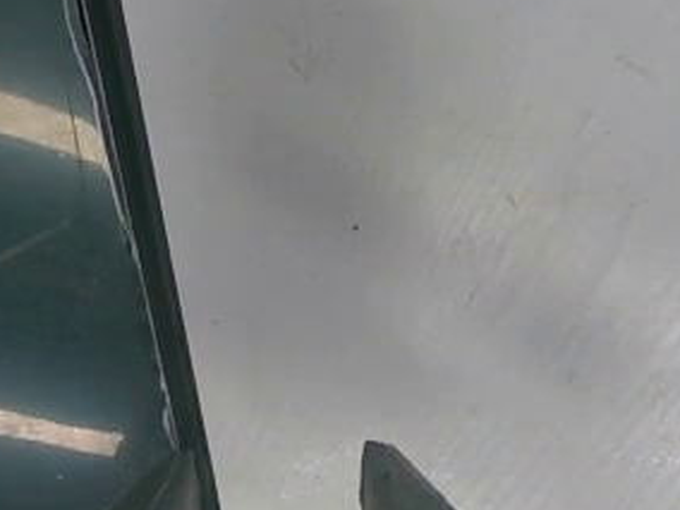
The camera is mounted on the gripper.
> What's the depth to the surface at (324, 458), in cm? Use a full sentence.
The z-distance from the camera to the surface at (324, 458) is 26.7 cm.
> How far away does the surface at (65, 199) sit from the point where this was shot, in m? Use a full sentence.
From the lens, the surface at (65, 199) is about 0.130 m away.
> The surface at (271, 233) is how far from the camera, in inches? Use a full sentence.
Relative to the camera, the surface at (271, 233) sits at a depth of 10.6 in.
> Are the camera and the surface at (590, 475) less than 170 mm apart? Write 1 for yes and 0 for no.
0
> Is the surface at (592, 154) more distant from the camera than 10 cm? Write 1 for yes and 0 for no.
1
